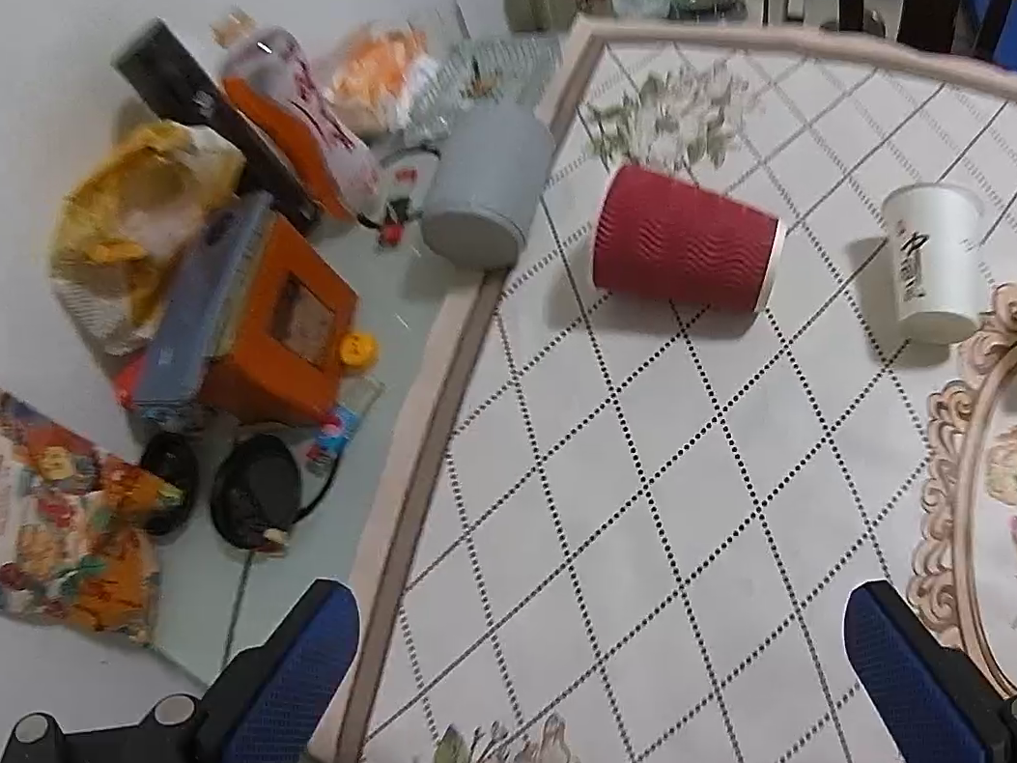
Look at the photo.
- which of the grey cylinder at x=488, y=184 and the glossy printed cloth at x=617, y=682 does the camera see from farther away
Answer in JSON.
- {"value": "grey cylinder"}
- Along its longest axis, how long is the red ribbed paper cup at x=665, y=241? Give it in millimetres. Roughly is fine. Answer in JSON.
- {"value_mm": 108}
- Give me the range from the camera to the red ribbed paper cup at x=665, y=241. Give it in millimetres. Roughly is fine. Answer in JSON.
- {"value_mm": 338}
